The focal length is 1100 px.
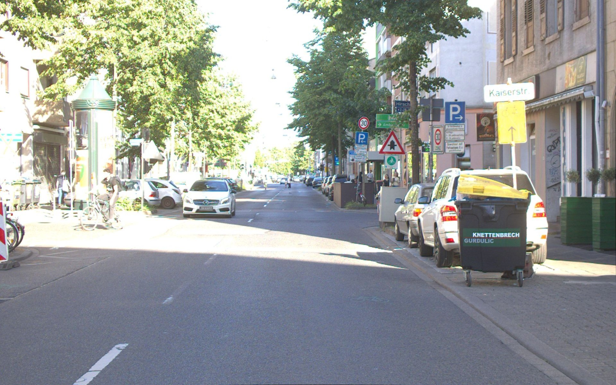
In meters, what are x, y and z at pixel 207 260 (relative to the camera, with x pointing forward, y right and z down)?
(20.12, -1.80, 1.31)

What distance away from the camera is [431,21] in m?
27.8

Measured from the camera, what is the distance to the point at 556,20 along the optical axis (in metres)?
29.1

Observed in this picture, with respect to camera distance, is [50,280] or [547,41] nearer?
[50,280]

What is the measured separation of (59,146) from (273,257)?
36.9m

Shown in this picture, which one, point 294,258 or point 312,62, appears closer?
point 294,258

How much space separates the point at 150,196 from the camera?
155 ft

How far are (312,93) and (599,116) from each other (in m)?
53.1

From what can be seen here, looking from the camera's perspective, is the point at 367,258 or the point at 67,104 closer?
the point at 367,258

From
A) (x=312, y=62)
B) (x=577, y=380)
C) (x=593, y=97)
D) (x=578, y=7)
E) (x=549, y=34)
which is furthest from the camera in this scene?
(x=312, y=62)

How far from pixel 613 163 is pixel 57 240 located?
13.4 meters

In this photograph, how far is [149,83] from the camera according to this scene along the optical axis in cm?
4378

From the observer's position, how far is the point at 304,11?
29.3m

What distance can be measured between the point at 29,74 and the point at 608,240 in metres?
35.0

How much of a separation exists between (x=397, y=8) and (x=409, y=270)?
11.5m

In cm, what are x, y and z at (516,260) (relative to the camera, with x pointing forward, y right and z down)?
(1526, 292, 99)

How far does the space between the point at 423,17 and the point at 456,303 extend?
14.9 metres

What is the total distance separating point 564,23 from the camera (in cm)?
2905

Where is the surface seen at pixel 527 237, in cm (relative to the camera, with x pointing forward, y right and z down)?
(1525, 308, 67)

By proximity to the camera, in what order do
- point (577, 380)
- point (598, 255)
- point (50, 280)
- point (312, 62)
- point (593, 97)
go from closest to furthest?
point (577, 380), point (50, 280), point (598, 255), point (593, 97), point (312, 62)

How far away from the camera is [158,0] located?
47.2m

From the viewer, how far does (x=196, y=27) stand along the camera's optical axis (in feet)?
149

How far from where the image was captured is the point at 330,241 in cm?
2696
